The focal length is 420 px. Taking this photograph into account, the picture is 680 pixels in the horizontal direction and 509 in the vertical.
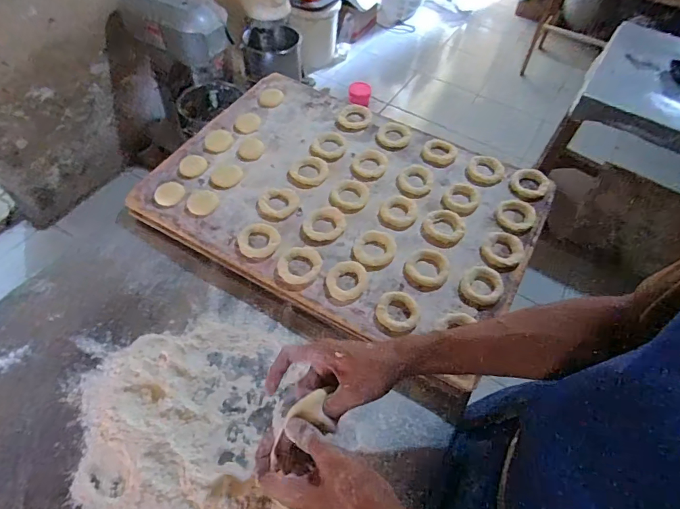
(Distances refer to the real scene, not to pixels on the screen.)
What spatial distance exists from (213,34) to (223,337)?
1343mm

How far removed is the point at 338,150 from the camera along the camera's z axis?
2.469ft

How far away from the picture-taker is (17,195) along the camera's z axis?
65.80 inches

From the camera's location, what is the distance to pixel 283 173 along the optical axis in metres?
0.710

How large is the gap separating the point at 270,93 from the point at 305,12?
164.8cm

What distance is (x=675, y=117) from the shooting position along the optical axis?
1456 mm

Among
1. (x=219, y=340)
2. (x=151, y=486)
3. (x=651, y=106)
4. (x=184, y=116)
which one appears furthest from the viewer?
(x=184, y=116)

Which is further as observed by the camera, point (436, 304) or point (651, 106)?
point (651, 106)

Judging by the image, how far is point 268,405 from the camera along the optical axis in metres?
0.540

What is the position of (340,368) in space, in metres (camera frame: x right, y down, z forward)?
(0.000, 0.114, 0.422)

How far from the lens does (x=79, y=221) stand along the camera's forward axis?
6.086 ft

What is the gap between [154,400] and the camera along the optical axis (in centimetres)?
53.5

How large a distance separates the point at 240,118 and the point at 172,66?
1.069 metres

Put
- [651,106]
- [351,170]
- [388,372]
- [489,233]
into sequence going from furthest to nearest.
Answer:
[651,106] > [351,170] > [489,233] > [388,372]

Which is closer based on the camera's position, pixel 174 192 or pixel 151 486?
pixel 151 486

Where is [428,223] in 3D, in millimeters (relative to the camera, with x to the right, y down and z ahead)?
(141, -49, 669)

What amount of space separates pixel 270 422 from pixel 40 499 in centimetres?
26.2

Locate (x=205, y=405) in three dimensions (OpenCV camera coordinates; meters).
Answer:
(-0.171, 0.192, 0.535)

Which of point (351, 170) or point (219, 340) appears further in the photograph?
point (351, 170)

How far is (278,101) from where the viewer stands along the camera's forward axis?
0.832m

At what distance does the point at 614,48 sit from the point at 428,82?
1.322 metres

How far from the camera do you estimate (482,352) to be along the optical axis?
428 mm

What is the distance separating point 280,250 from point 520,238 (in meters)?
0.376
